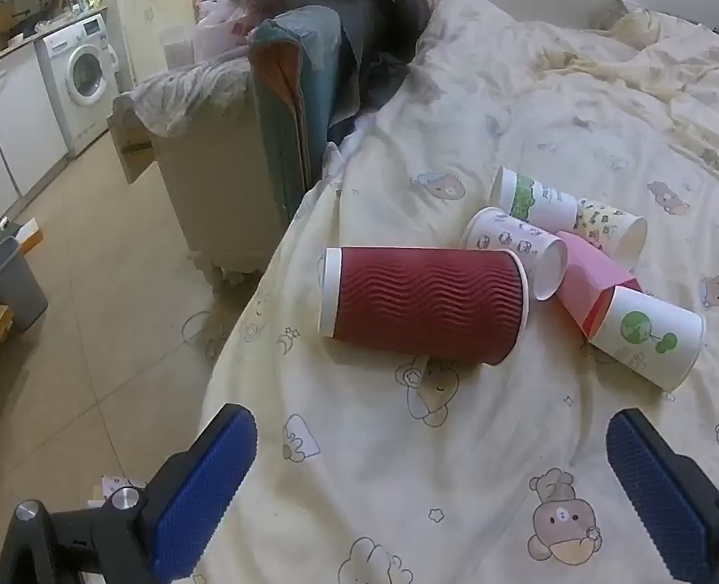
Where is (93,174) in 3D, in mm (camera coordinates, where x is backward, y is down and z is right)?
(-1765, -588, -1403)

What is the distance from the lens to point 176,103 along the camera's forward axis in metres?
0.647

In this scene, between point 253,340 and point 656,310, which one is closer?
point 656,310

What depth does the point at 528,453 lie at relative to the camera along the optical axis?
0.248 metres

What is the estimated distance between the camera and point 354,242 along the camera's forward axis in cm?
34.8

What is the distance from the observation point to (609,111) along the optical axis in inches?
26.44

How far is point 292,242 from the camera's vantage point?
0.350 metres

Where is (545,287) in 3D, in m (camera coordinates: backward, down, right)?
(-0.305, -0.003, 0.147)

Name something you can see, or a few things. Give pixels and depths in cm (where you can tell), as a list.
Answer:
- red cup (424, 303): 25.3 cm
- front-loading washing machine (81, 72)
- bed (495, 532): 21.3 cm

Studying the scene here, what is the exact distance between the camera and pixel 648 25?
86.9 cm

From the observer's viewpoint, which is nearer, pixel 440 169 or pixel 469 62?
pixel 440 169

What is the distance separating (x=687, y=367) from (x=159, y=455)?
0.968m

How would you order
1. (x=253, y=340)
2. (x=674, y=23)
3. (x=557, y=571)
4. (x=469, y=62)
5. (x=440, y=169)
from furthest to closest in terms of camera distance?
(x=674, y=23)
(x=469, y=62)
(x=440, y=169)
(x=253, y=340)
(x=557, y=571)

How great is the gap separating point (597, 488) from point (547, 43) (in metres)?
1.219

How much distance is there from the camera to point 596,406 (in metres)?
0.267

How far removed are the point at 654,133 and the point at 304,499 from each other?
2.669ft

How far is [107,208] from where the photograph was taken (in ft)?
4.902

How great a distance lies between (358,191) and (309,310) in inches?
5.93
